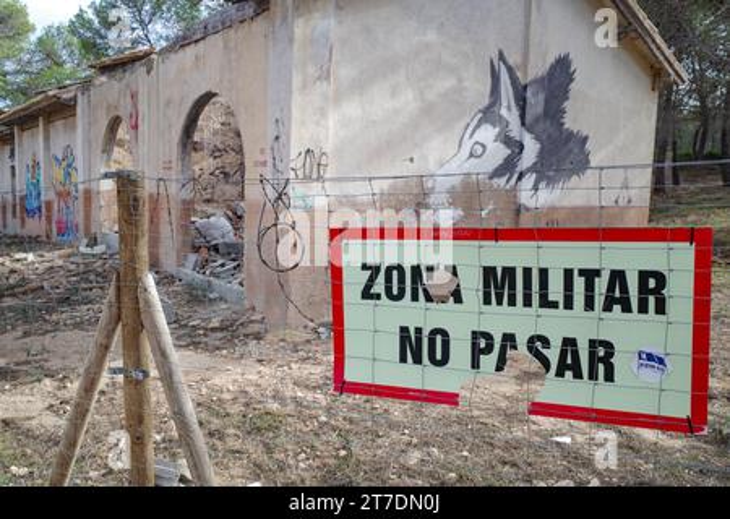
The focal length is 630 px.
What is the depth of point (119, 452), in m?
3.92
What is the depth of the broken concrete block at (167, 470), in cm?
326.2
